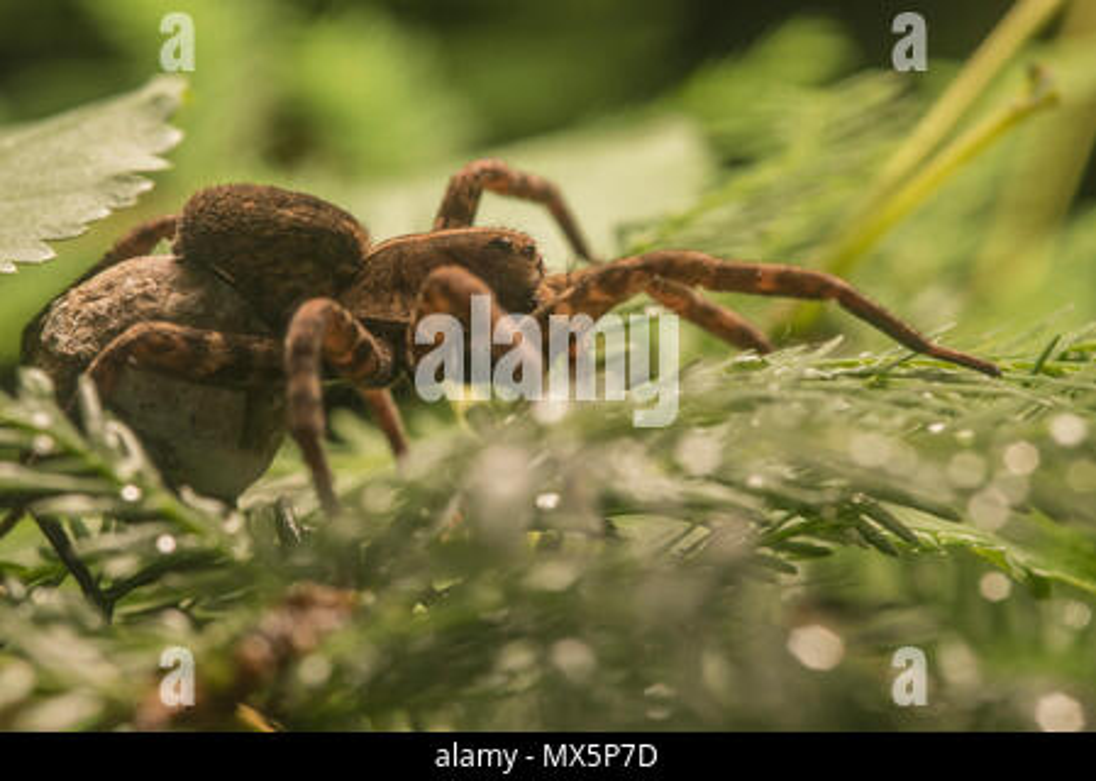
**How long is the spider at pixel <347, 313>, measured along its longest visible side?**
Approx. 3.5 centimetres.

